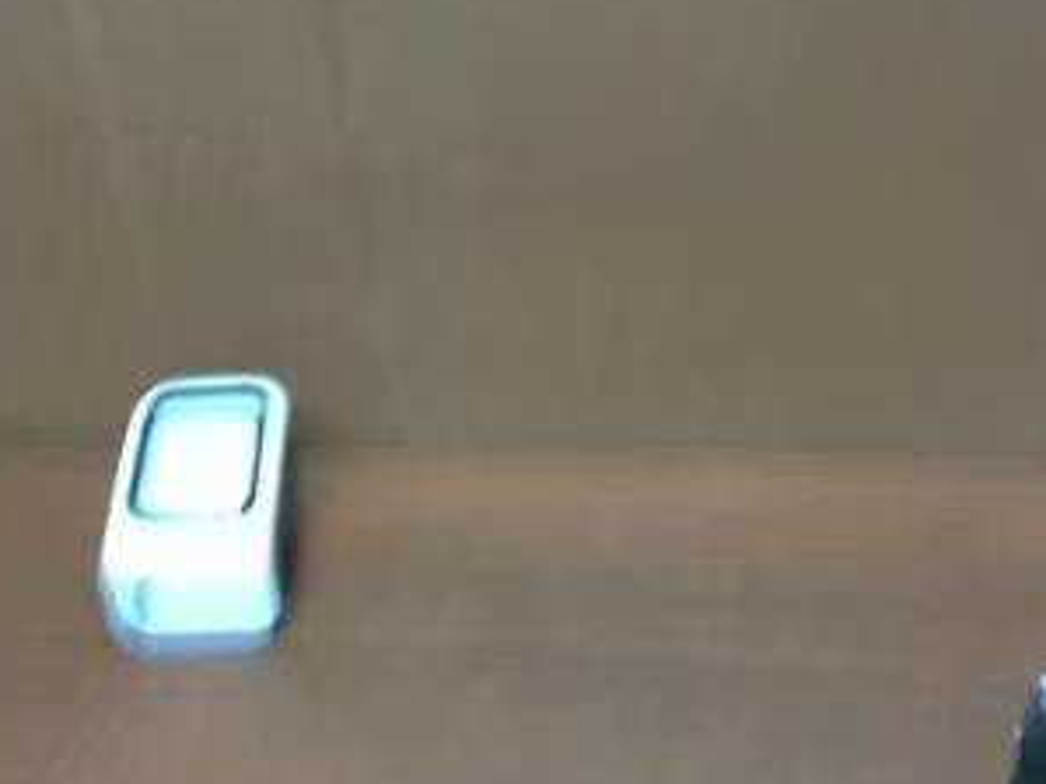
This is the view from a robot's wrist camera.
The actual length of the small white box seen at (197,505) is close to 15.2 centimetres.
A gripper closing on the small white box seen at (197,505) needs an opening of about 9.4 centimetres.
